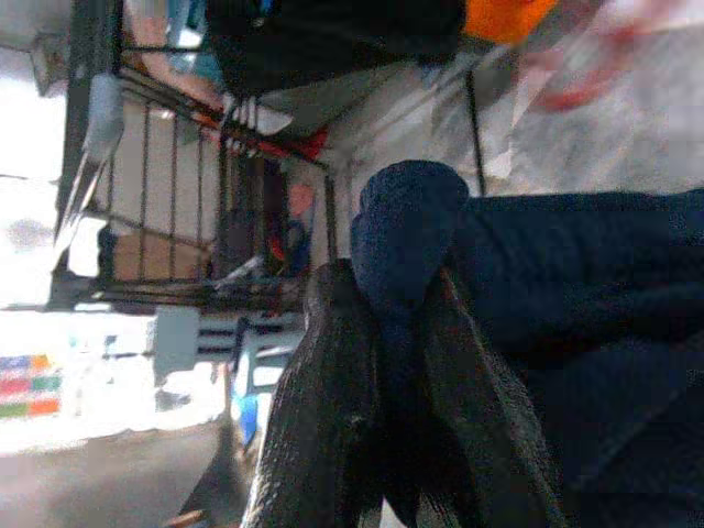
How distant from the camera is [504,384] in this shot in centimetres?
6.2

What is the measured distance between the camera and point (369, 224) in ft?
0.266

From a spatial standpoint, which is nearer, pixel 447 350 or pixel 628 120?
pixel 447 350

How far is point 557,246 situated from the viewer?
0.344ft

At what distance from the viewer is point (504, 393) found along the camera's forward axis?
6.1 centimetres

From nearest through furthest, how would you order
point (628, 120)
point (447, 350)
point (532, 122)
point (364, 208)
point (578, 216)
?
point (447, 350) → point (364, 208) → point (578, 216) → point (628, 120) → point (532, 122)

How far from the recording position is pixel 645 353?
0.089 meters

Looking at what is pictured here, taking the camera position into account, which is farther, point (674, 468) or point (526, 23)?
point (526, 23)

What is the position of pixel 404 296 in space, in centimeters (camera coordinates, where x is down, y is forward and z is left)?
(0.5, 7.5, -0.8)

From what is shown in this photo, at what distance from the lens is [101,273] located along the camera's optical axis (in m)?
1.140

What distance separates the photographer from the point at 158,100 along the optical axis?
3.912ft

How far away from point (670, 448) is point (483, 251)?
50 mm

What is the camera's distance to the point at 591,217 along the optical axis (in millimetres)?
109

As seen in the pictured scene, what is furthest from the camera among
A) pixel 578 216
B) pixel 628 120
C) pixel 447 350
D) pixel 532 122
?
pixel 532 122

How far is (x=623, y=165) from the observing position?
0.812 meters

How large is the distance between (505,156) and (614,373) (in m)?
1.043

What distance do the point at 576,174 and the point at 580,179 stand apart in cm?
1.4

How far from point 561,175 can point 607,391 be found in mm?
933

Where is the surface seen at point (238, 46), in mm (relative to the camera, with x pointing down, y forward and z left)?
(-275, 562, 150)

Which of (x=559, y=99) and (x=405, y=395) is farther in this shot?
(x=559, y=99)

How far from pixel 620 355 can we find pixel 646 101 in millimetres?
886

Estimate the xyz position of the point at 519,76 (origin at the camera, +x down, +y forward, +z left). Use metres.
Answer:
(-0.432, 1.021, -0.373)

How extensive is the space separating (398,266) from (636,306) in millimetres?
64
